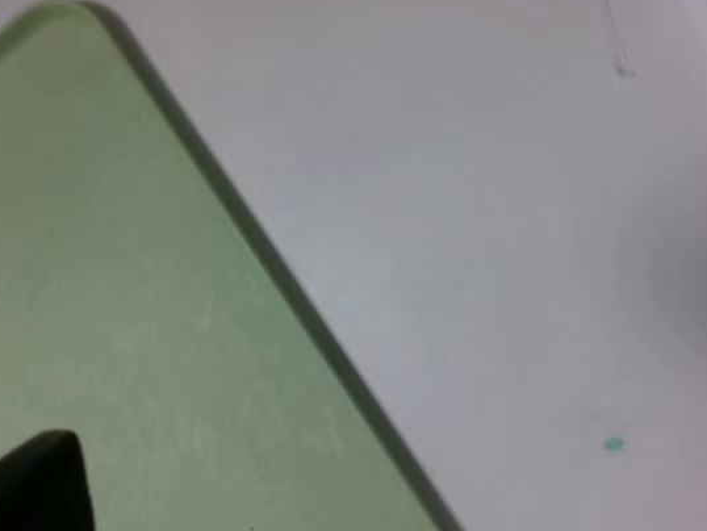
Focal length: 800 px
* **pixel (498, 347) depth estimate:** 0.38 meters
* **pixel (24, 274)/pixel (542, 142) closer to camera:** pixel (542, 142)
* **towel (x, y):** no towel in this image
